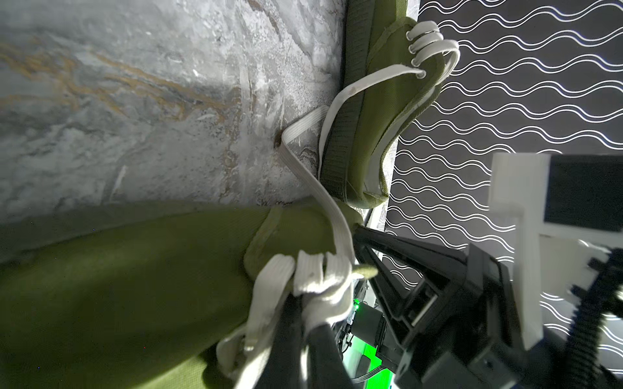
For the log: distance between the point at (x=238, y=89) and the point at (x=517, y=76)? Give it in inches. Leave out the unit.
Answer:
25
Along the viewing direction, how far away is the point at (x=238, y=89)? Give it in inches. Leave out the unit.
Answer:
5
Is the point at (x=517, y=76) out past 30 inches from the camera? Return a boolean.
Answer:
false
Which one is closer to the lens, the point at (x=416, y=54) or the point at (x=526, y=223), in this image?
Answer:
point at (x=526, y=223)
